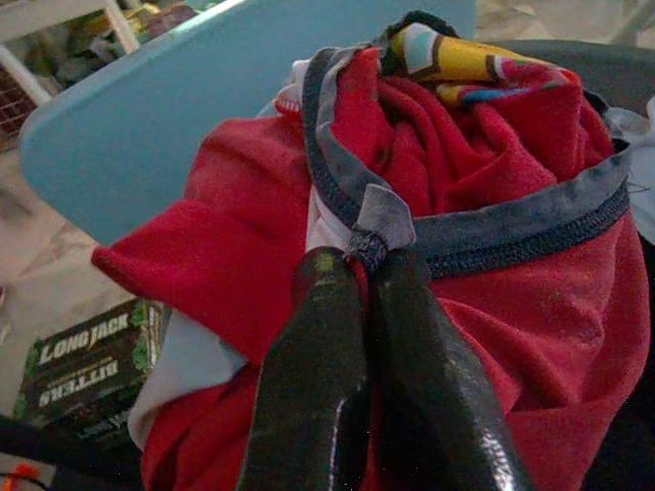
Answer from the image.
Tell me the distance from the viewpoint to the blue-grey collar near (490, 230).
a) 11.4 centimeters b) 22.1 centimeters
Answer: a) 11.4 centimeters
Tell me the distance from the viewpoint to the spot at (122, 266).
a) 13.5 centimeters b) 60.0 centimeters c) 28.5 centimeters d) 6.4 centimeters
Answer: a) 13.5 centimeters
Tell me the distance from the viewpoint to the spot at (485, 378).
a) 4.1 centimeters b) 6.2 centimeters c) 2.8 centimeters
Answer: b) 6.2 centimeters
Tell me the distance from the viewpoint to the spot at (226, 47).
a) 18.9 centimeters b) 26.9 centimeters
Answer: b) 26.9 centimeters
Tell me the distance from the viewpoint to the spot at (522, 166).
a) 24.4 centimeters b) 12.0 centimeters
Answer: b) 12.0 centimeters
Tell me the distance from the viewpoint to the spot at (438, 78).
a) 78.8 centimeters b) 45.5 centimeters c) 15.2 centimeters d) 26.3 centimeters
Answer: c) 15.2 centimeters
